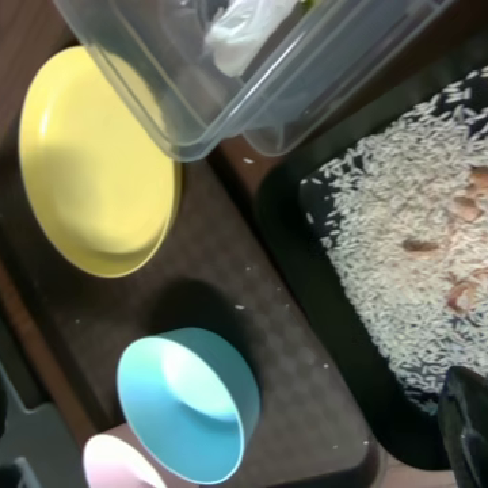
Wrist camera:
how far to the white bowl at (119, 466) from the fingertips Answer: 16.2 inches
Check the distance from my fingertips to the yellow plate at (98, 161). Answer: 12.4 inches
